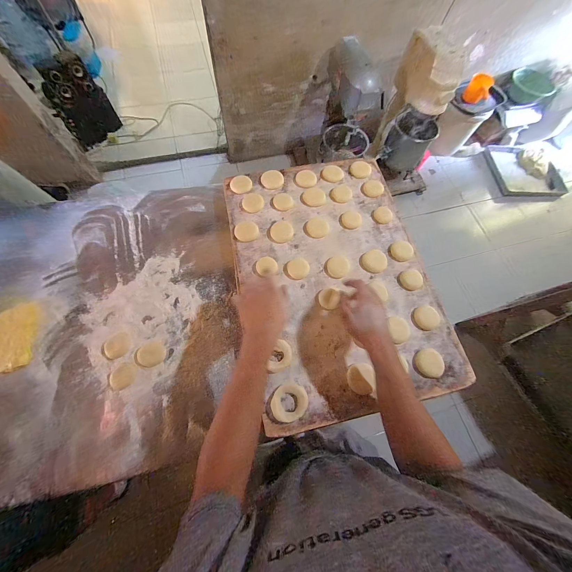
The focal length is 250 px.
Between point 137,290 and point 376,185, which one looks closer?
point 137,290

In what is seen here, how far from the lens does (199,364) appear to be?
0.523 metres

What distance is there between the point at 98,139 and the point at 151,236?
6.089ft

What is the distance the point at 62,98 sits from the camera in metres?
1.631

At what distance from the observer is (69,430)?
47.0cm

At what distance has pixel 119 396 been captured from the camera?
0.491 meters

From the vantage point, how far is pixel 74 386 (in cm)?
49.1

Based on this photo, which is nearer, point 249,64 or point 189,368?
point 189,368

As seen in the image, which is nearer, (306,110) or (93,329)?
(93,329)

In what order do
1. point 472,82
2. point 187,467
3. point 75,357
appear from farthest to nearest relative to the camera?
point 472,82 → point 75,357 → point 187,467

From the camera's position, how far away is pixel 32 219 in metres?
0.604

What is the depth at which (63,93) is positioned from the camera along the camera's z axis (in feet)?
5.352

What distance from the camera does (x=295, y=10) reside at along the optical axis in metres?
1.326

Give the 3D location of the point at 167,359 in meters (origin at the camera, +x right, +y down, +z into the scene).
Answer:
(-0.247, 0.154, 0.523)

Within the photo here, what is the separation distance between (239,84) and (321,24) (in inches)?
21.67

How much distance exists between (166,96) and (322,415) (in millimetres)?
2766

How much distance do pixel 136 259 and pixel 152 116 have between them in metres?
2.042

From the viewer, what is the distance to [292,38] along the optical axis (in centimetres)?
141.7

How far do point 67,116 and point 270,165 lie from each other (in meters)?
1.388

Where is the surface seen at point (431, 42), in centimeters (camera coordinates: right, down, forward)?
(67.7, -112.8, 115.8)

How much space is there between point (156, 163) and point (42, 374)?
6.350 ft

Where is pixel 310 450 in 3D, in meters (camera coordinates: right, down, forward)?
(0.051, 0.334, 0.509)

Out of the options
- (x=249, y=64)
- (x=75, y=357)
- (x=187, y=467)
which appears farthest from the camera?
(x=249, y=64)
